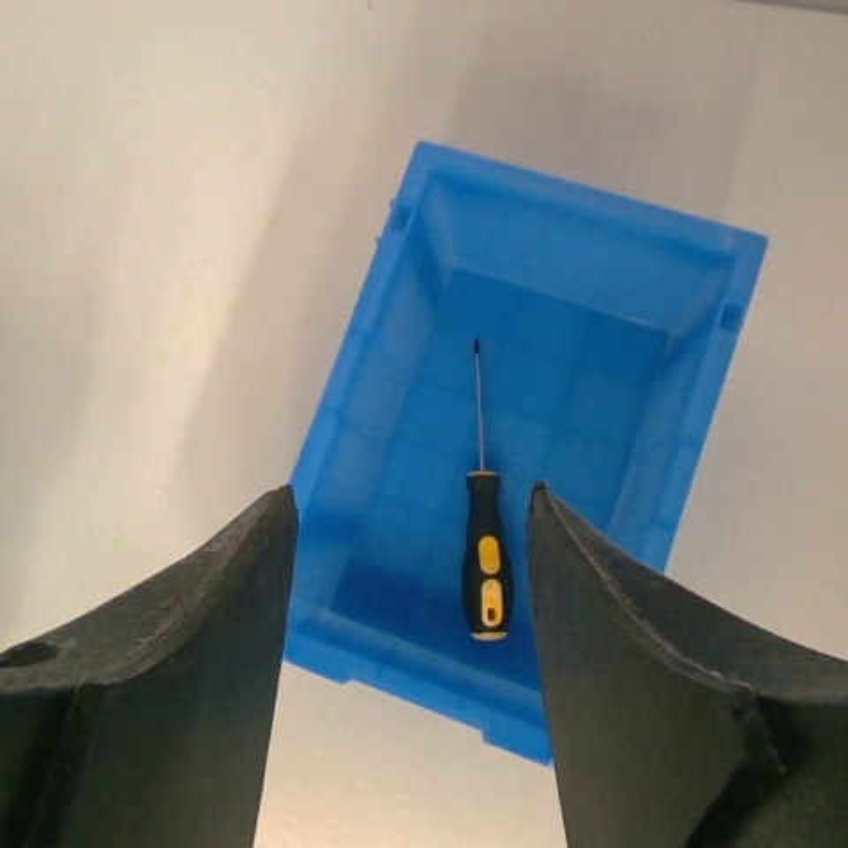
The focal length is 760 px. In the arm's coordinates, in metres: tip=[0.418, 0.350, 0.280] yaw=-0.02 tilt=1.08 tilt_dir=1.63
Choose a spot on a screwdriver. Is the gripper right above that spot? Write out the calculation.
Screwdriver: at (484, 560)
Spot straight below the gripper: (480, 545)
Offset right in the image: about 0.003 m
Offset up in the image: about -0.008 m
Image right, in the arm's axes = (cos(yaw), sin(yaw)) = (cos(-0.02), sin(-0.02)) = (1.000, -0.020)
Image up, in the arm's axes = (-sin(yaw), cos(yaw)) = (0.020, 1.000)
Move = offset right * image right + offset up * image up = 0.003 * (1.000, -0.020) + (-0.008) * (0.020, 1.000) = (0.003, -0.008) m
New position = tip + move = (0.418, 0.350) + (0.003, -0.008) = (0.421, 0.342) m
Length of the move = sqrt(0.003^2 + (-0.008)^2) = 0.009 m
Lined up (within 0.02 m)? 0.009 < 0.02, so yes
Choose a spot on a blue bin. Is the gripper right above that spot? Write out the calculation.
Blue bin: at (594, 283)
Spot straight below the gripper: (480, 545)
Offset right in the image: about 0.061 m
Offset up in the image: about 0.129 m
Image right, in the arm's axes = (cos(yaw), sin(yaw)) = (cos(-0.02), sin(-0.02)) = (1.000, -0.020)
Image up, in the arm's axes = (-sin(yaw), cos(yaw)) = (0.020, 1.000)
Move = offset right * image right + offset up * image up = 0.061 * (1.000, -0.020) + 0.129 * (0.020, 1.000) = (0.064, 0.128) m
New position = tip + move = (0.418, 0.350) + (0.064, 0.128) = (0.482, 0.478) m
Length of the move = sqrt(0.064^2 + 0.128^2) = 0.143 m
Lined up (within 0.02 m)? 0.143 >= 0.02, so no
